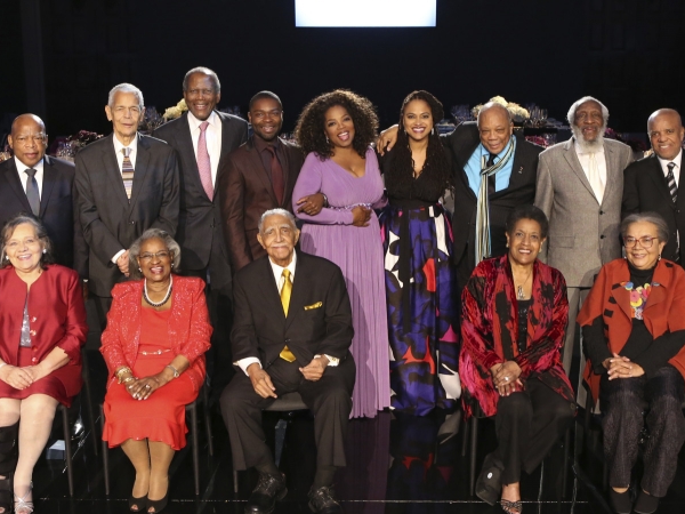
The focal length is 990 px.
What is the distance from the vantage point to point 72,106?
14.4m

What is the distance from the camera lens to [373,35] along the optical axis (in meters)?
13.1

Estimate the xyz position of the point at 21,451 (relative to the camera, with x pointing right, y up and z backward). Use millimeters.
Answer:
(-1344, -813, -4148)

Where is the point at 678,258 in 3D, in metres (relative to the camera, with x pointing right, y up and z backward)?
(1.66, -0.01, -4.89)

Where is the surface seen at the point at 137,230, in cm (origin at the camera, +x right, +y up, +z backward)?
(-104, 14, -502)

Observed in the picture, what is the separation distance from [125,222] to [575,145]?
7.50 feet

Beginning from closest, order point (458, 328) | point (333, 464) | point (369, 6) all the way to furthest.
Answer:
point (333, 464) → point (458, 328) → point (369, 6)

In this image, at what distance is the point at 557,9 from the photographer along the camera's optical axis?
42.8 feet

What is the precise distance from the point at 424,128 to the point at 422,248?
60 centimetres

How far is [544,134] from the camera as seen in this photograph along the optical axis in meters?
10.8

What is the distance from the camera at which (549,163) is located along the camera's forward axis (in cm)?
480

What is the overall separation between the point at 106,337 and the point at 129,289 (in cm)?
23

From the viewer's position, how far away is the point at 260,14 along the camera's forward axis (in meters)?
13.0

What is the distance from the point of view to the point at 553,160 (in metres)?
4.80

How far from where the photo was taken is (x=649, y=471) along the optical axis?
413 cm

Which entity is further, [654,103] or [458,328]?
[654,103]

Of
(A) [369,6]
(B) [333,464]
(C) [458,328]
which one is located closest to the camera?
(B) [333,464]

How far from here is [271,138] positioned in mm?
5053

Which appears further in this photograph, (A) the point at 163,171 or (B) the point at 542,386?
(A) the point at 163,171

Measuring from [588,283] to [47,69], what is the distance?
1136 cm

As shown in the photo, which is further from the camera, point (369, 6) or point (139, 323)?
point (369, 6)

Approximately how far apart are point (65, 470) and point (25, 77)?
438 inches

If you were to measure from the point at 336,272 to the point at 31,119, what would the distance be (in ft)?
5.98
